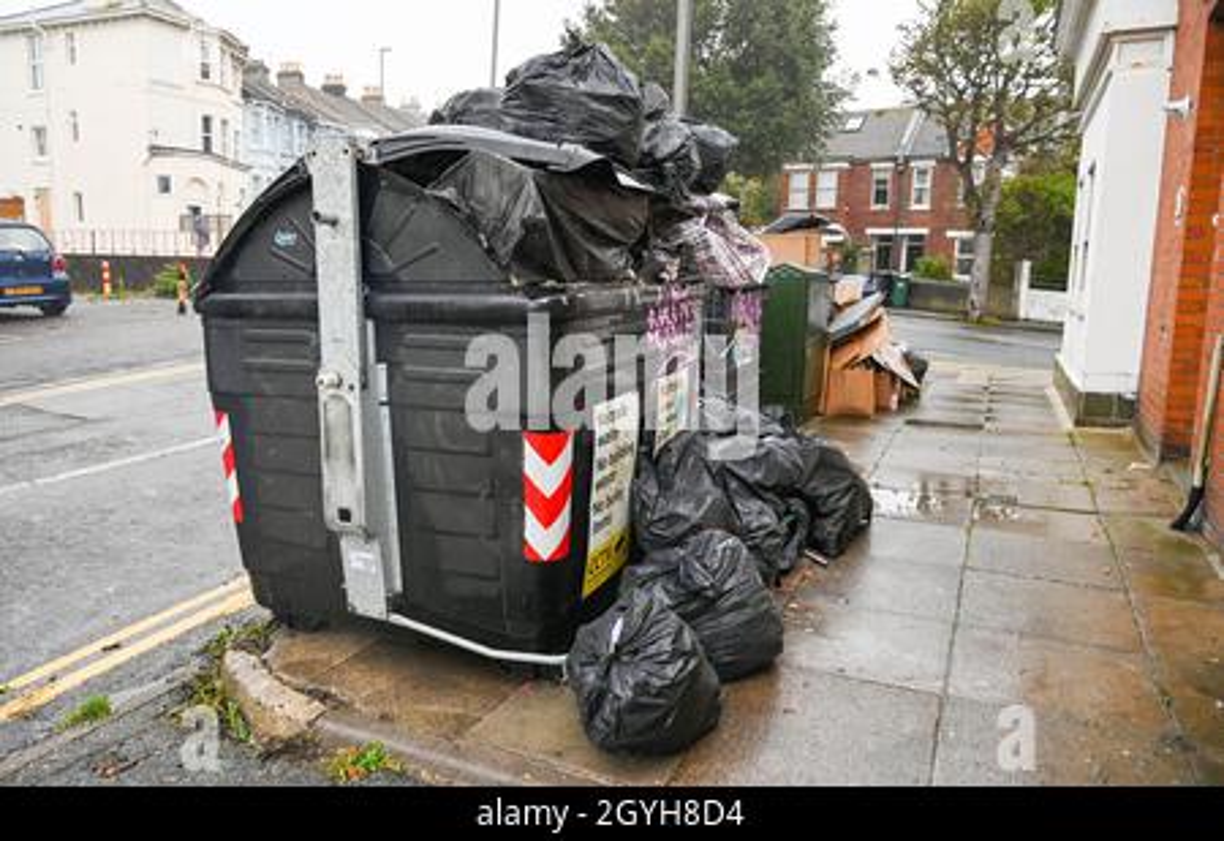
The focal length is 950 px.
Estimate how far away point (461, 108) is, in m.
4.439
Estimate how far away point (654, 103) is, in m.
5.328
